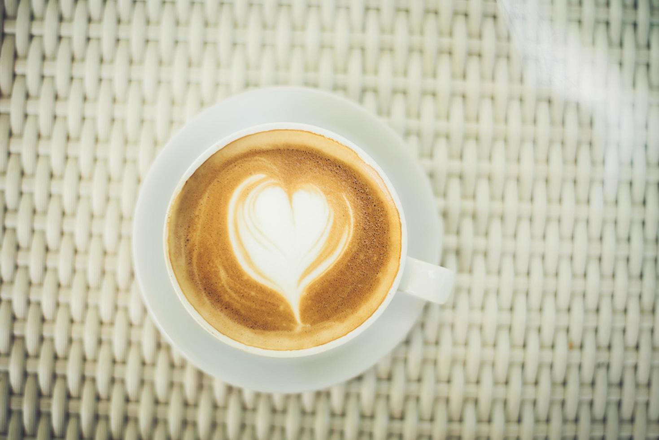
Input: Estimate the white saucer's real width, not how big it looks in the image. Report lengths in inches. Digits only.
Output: 5.7
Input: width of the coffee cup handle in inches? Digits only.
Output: 0.6
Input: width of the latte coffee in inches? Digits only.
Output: 4.0
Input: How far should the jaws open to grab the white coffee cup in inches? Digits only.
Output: 3.8
